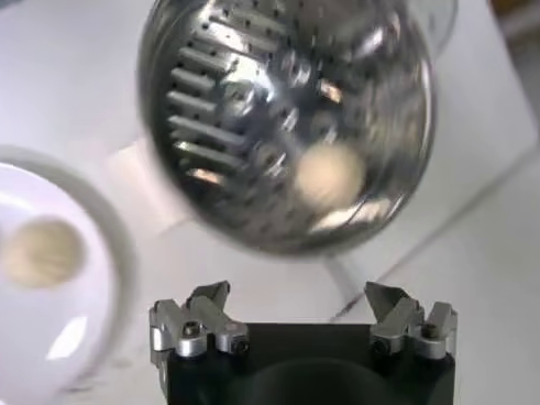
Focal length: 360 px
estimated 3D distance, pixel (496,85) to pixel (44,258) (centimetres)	80.6
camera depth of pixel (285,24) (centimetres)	40.0
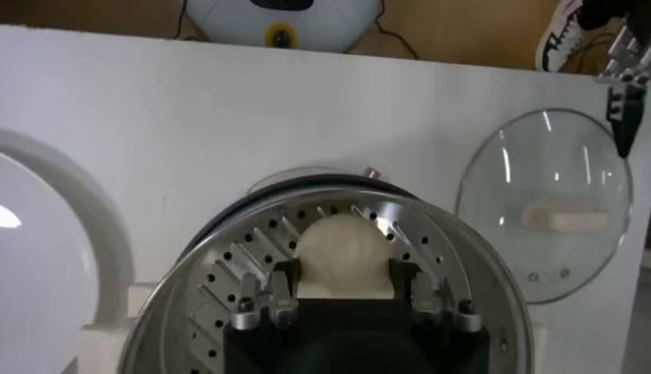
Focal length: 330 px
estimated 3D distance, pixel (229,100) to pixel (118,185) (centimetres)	16.3
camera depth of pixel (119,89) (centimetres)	37.1
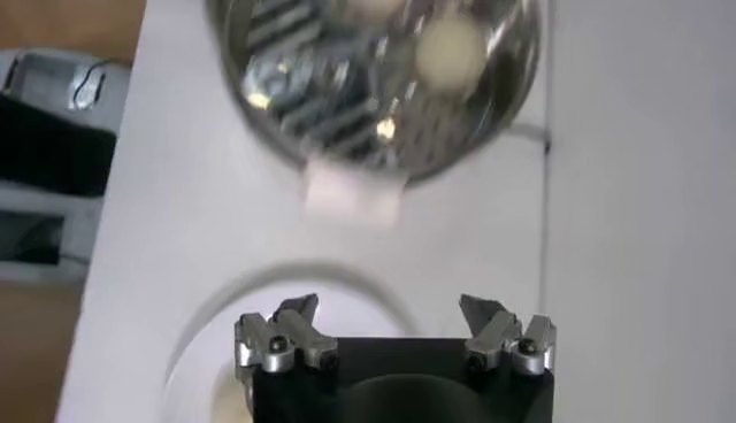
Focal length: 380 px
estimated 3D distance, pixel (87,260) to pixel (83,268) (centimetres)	2.2
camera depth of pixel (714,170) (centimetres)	62.0
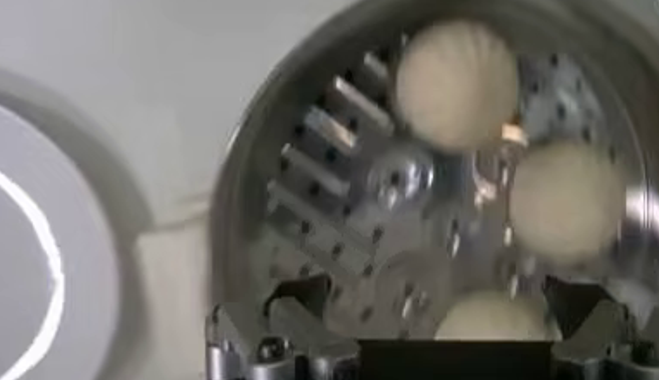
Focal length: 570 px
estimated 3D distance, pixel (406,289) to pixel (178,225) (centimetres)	15.2
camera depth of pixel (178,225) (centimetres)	30.0
